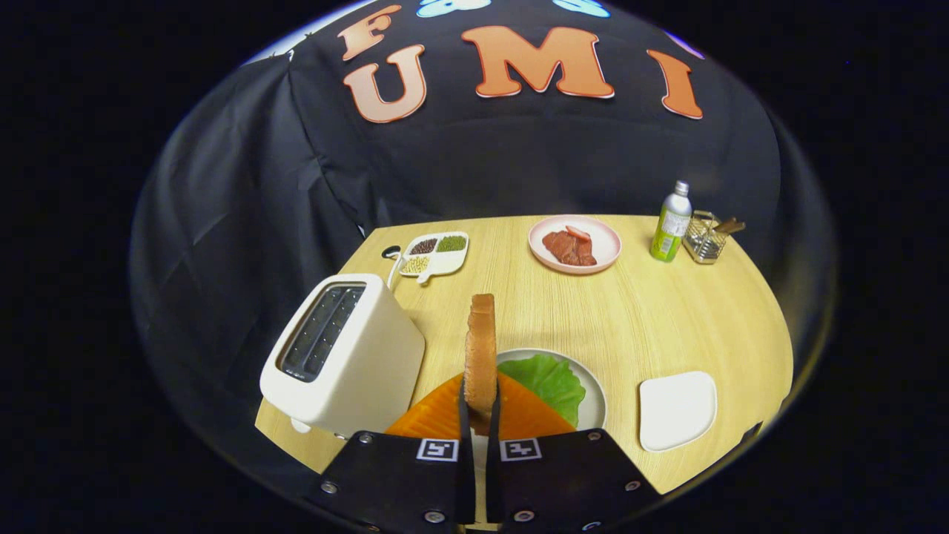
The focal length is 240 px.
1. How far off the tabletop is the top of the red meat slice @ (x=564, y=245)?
0.038 m
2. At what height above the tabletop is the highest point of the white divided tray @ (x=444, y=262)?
0.022 m
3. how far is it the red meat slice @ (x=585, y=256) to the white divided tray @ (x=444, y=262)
0.299 m
